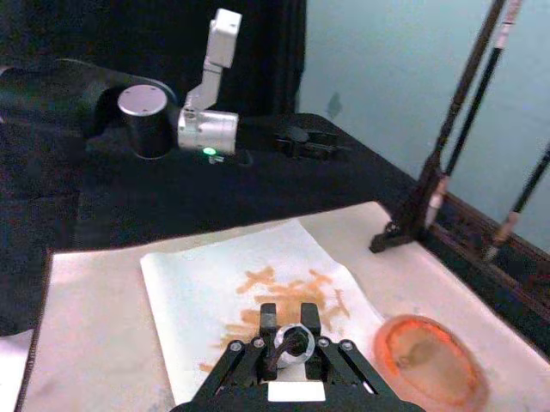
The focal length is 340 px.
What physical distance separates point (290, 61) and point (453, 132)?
22.43 inches

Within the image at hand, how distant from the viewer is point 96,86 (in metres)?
0.423

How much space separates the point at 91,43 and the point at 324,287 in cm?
73.7

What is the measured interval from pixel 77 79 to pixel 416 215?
18.43 inches

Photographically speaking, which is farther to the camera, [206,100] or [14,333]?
[14,333]

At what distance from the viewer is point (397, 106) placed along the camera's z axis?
0.680 m

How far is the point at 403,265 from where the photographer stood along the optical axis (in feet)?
1.487

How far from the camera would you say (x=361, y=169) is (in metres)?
0.680

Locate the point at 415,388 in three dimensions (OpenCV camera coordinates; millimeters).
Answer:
(125, 160, 294)

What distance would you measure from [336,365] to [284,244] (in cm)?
34.4

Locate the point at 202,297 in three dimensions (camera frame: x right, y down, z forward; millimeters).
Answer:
(-81, 104, 386)

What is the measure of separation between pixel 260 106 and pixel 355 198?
585 mm

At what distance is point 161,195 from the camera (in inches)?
22.13

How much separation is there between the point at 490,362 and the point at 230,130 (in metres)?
0.385

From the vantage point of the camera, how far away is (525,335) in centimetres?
36.7

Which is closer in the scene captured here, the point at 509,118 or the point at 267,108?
the point at 509,118

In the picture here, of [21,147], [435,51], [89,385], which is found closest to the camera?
[89,385]

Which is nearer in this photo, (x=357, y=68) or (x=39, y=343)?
(x=39, y=343)

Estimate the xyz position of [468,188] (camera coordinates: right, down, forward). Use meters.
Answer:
(0.326, -0.030, 0.559)

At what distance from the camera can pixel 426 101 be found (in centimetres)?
61.0

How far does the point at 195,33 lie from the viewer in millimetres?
855

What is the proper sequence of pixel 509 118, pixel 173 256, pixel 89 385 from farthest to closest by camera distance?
pixel 509 118
pixel 173 256
pixel 89 385

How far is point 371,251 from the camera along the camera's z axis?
0.473 metres
